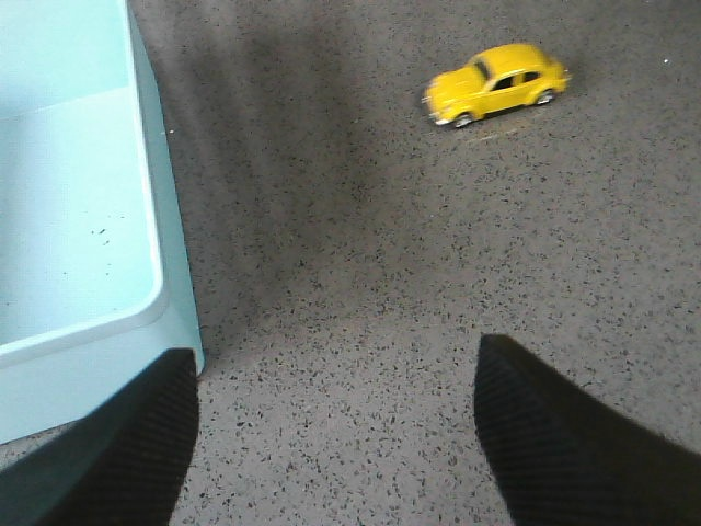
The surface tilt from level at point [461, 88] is 11°.
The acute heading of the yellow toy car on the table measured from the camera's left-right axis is 14°.
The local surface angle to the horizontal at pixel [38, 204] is 1°.
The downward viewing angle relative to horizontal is 57°.
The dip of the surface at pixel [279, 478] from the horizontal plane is 0°.
